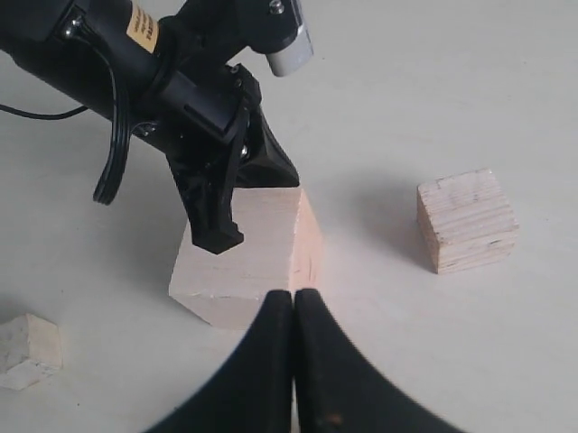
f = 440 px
**Question:** After going 27 cm forward, am I still short of the grainy cube at [31, 352]?
**Answer:** No.

**Question:** Is the target, the smallest whitish cube at [468, 225], left or right of where the fingers are? Tell me briefly.
**Answer:** My answer: right.

**Question:** Sideways, where's the grainy cube at [31, 352] compared to the fingertips? Tell me briefly.
**Answer:** 19.3 cm to the left, roughly.

